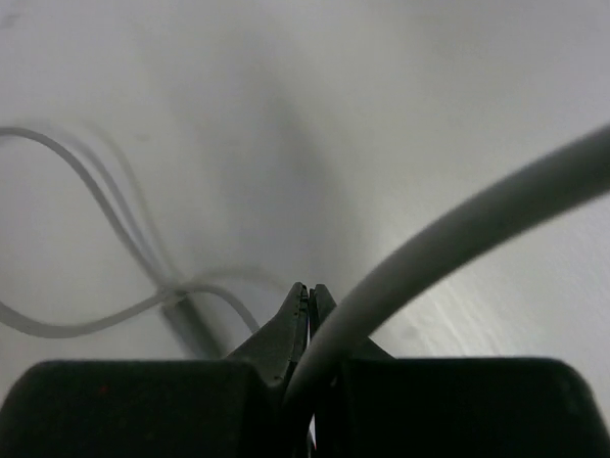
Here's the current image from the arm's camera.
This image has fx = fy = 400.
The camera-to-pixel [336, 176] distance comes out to 188 millimetres.
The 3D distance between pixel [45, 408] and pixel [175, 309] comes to 173 millimetres.
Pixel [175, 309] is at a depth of 197 millimetres.
